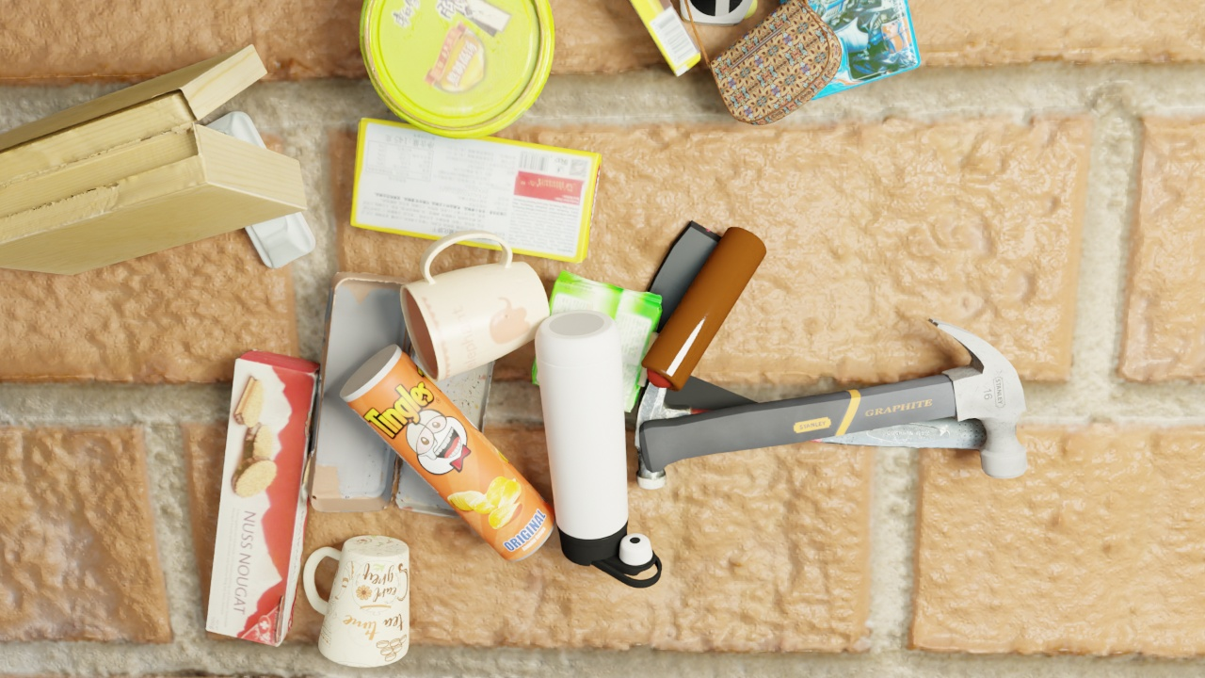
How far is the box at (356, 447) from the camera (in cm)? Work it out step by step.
Edges: (376, 275), (376, 511)
Physical size across the view ≈ 21.0 cm
Size in pixels = 511 - 275 = 236 px
Focal length ≈ 860 px
Distance from the camera = focal length * physical size / size in pixels = 860 * 21.0 / 236 = 76.5 cm
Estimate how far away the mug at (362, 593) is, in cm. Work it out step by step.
Edges: (358, 535), (358, 667)
Physical size across the view ≈ 12.3 cm
Size in pixels = 667 - 535 = 132 px
Distance from the camera = focal length * physical size / size in pixels = 860 * 12.3 / 132 = 80.1 cm
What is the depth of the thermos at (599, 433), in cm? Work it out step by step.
Edges: (576, 310), (627, 585)
Physical size across the view ≈ 23.3 cm
Size in pixels = sqrt((627 - 576)^2 + (585 - 310)^2) = 280 px
Distance from the camera = focal length * physical size / size in pixels = 860 * 23.3 / 280 = 71.6 cm
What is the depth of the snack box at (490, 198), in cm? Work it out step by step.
Edges: (354, 172), (591, 210)
Physical size across the view ≈ 20.2 cm
Size in pixels = sqrt((591 - 354)^2 + (210 - 172)^2) = 240 px
Distance from the camera = focal length * physical size / size in pixels = 860 * 20.2 / 240 = 72.4 cm
